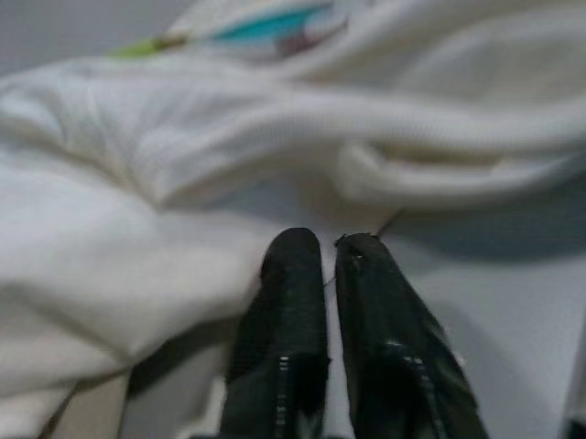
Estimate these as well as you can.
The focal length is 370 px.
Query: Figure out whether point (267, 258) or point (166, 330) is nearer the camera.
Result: Point (267, 258).
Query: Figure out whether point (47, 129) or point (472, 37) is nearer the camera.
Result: Point (472, 37).
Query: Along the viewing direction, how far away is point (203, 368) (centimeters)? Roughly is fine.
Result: 11 cm.
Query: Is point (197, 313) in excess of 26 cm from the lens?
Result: Nope.
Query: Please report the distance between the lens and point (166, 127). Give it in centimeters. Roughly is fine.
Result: 11 cm.
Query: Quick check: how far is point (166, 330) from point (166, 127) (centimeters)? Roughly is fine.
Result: 6 cm.
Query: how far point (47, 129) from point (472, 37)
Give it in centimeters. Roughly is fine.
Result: 13 cm.
